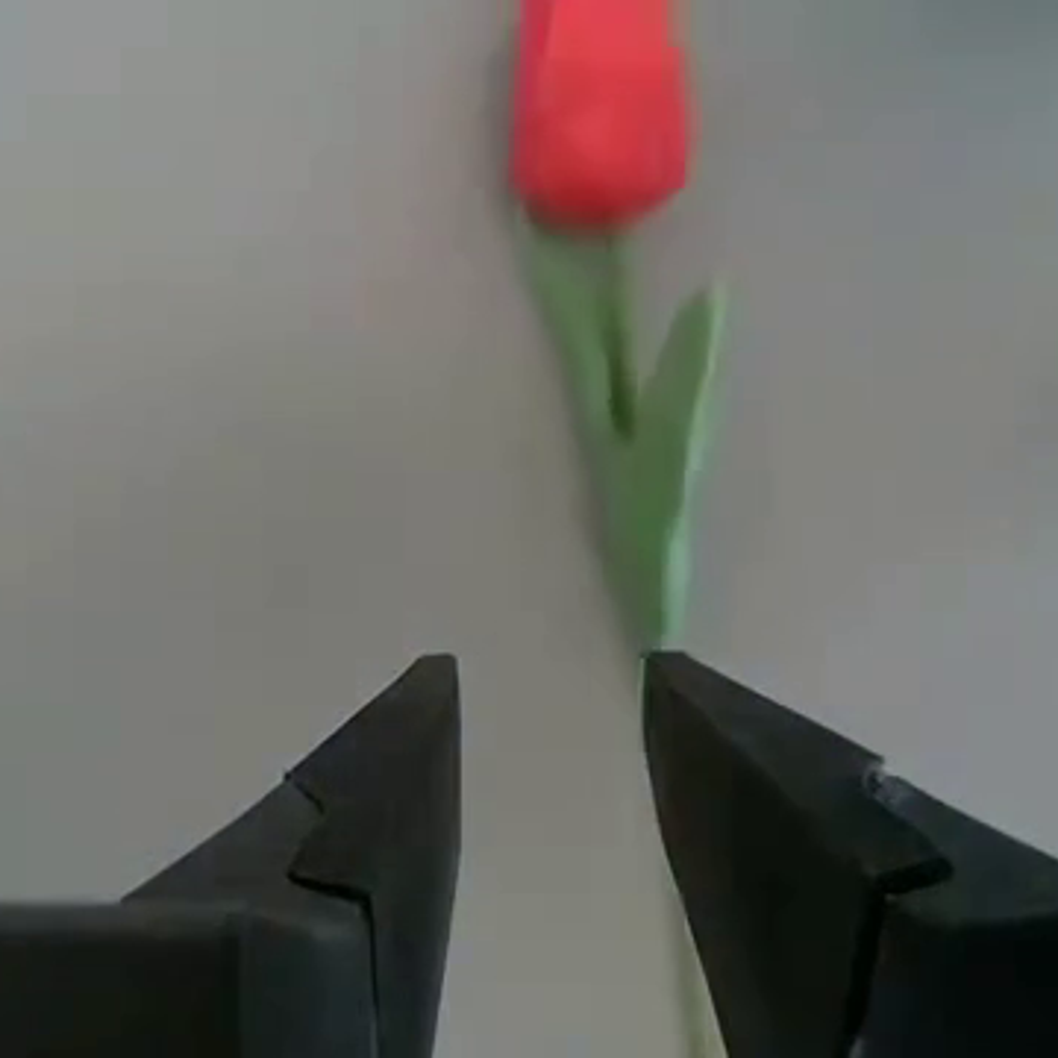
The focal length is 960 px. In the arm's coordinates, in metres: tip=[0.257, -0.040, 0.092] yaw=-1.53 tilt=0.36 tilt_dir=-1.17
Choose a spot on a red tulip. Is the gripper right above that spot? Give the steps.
Red tulip: at (603, 92)
Spot straight below the gripper: (349, 529)
Error right in the picture ≈ 0.043 m
Error up in the picture ≈ 0.083 m
Picture right, in the arm's axes = (cos(yaw), sin(yaw)) = (cos(-1.53), sin(-1.53)) = (0.041, -0.999)
Picture up, in the arm's axes = (-sin(yaw), cos(yaw)) = (0.999, 0.041)
Move = error right × picture right + error up × picture up = 0.043 × (0.041, -0.999) + 0.083 × (0.999, 0.041) = (0.085, -0.040) m
Goal = tip + move = (0.257, -0.040) + (0.085, -0.040) = (0.342, -0.080) m
Length of the move = √(0.085² + (-0.040)²) = 0.094 m
Lined up (within 0.02 m)? 0.094 ≥ 0.02, so no
